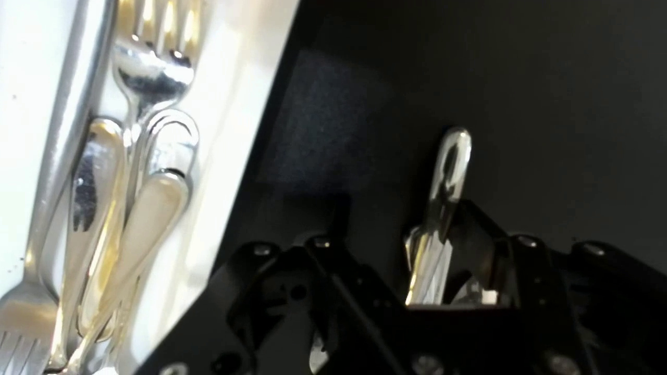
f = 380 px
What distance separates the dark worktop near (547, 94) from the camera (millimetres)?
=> Approximately 160 mm
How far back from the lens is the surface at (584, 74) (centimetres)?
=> Approximately 15.8 cm
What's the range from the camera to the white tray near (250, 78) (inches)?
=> Approximately 5.5 in
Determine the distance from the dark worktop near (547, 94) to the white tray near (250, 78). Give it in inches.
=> Approximately 4.8 in
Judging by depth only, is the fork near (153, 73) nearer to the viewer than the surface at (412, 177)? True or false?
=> True
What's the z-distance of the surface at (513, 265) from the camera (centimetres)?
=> Approximately 10.4 cm
